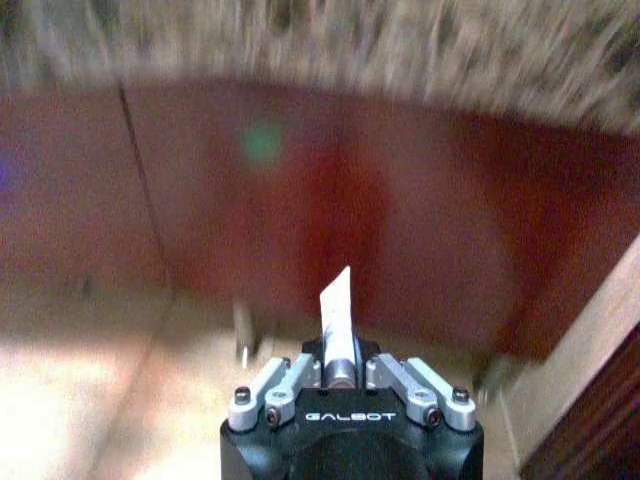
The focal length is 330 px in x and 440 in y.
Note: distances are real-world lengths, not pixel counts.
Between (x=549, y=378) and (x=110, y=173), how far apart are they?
87.5 centimetres

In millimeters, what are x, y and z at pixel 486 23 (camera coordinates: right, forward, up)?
(157, 311, 162)

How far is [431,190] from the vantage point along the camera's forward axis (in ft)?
1.597

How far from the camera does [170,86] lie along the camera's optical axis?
44.3cm

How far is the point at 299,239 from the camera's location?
577 mm

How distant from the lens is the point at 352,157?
470 mm

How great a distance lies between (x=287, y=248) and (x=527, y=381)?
587mm

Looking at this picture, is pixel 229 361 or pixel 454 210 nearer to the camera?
pixel 454 210

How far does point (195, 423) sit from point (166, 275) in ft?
0.852

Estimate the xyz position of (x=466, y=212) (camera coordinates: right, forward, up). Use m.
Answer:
(0.221, 0.500, 0.040)

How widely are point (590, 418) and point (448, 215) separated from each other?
351 millimetres

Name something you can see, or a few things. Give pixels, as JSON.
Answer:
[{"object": "flat white packet", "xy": [337, 303]}]

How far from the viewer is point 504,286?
1.892 ft

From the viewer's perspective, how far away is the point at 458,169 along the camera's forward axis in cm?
45.9

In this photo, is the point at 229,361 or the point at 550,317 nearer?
the point at 550,317

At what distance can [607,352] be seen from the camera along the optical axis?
1.728 feet

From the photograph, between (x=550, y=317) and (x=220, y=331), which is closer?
(x=550, y=317)

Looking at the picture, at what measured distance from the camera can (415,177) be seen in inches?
18.82
